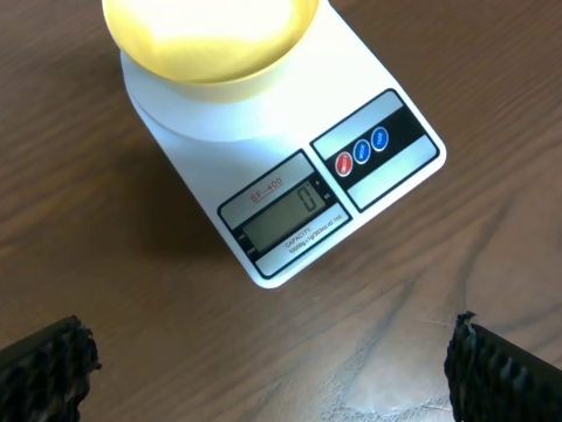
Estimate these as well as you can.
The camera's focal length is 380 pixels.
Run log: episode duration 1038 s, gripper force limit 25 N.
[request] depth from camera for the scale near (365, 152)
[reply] roughly 9.7 inches
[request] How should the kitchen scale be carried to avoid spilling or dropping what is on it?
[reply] Take the bowl off first, then lift the scale by its base and keep it level.
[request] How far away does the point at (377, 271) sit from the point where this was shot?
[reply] roughly 9.8 inches
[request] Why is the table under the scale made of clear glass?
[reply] The table isn't clear glass; it has a brown, wood-grain surface.
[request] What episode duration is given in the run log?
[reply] The run log gives an episode duration of 1038 s.
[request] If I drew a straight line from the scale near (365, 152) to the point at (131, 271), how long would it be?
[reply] roughly 6.8 inches
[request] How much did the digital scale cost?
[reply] The photo doesn't show what the scale cost, so I can't tell.
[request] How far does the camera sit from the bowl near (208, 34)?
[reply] roughly 9.3 inches
